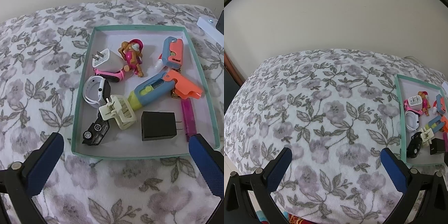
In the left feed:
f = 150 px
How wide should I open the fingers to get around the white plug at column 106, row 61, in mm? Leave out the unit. 55
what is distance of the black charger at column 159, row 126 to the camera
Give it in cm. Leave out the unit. 21.5
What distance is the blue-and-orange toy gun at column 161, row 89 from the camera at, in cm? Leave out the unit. 24.7
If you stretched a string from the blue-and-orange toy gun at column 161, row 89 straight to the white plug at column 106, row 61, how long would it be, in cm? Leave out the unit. 10.4
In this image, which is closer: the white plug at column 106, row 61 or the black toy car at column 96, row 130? black toy car
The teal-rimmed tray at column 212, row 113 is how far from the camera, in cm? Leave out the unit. 22.6
